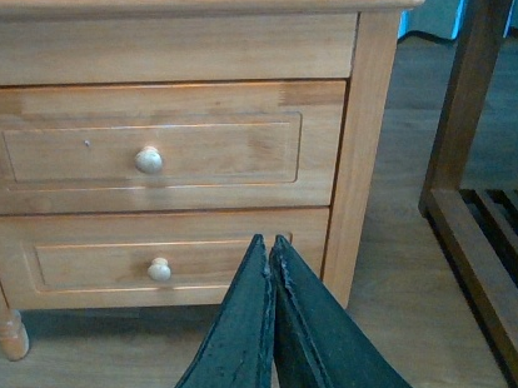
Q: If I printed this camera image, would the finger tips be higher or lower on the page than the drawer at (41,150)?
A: The finger tips are lower in the camera image.
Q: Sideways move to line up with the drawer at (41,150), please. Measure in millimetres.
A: The sideways correction needed to align the end effector with the drawer at (41,150) is 175 millimetres to the left.
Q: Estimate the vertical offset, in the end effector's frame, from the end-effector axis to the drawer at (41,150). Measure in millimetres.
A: The up/down move of the end effector in its own frame that lines it up with the drawer at (41,150) is 180 millimetres down.
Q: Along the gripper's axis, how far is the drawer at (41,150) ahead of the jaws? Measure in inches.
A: The along-axis distance from the fingertips to the drawer at (41,150) works out to 12.8 inches.
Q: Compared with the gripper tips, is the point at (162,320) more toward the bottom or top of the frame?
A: The point at (162,320) is nearer the bottom of the frame than the gripper tips.
